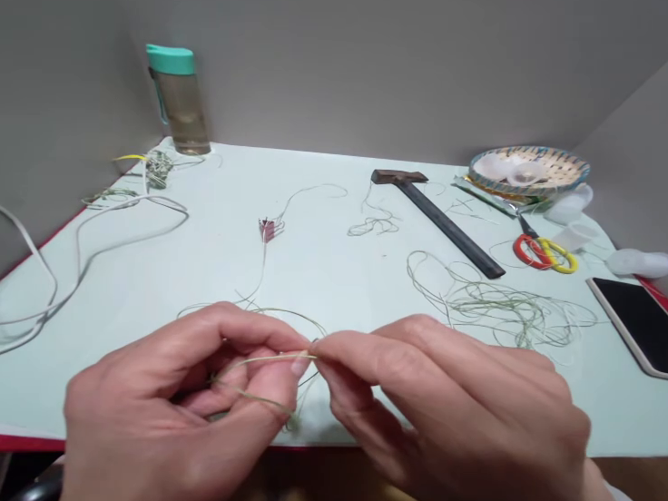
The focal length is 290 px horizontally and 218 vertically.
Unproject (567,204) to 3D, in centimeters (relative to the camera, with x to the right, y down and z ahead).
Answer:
(39.7, -10.2, 52.6)

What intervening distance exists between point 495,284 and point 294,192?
1.117ft

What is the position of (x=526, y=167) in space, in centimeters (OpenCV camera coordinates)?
(36.2, -20.5, 58.8)

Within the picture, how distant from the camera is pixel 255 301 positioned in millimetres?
291

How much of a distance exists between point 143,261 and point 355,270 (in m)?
0.244

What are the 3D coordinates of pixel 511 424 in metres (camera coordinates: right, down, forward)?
(0.047, 0.062, 0.075)

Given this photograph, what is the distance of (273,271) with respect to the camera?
1.068ft

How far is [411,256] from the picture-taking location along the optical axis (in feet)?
1.283

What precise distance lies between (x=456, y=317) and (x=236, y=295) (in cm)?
24.2

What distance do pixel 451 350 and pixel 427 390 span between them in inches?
0.73

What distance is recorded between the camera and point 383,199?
1.634ft

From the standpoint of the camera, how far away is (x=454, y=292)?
0.348 metres

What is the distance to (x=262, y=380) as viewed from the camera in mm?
97

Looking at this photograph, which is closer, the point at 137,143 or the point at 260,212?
the point at 260,212

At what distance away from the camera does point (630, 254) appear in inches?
17.11

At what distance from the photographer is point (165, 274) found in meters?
0.300

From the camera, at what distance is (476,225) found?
48.4 centimetres

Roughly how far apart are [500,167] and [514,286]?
30.6cm

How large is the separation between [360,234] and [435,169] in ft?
1.045
